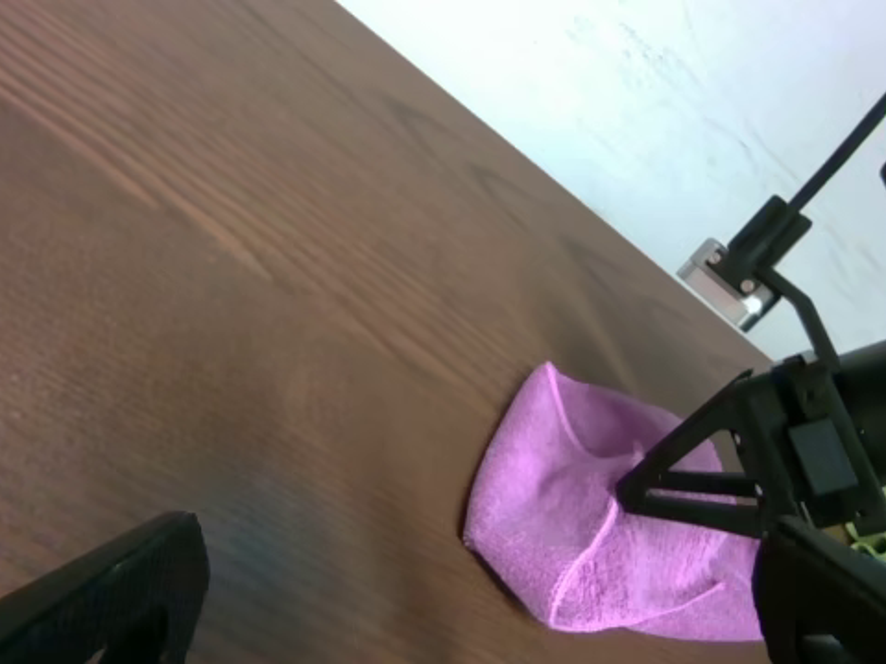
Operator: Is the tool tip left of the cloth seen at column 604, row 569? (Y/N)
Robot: Y
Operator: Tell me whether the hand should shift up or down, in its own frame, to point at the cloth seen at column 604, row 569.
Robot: down
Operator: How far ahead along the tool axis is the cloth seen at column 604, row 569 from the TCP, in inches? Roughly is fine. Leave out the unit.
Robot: 5
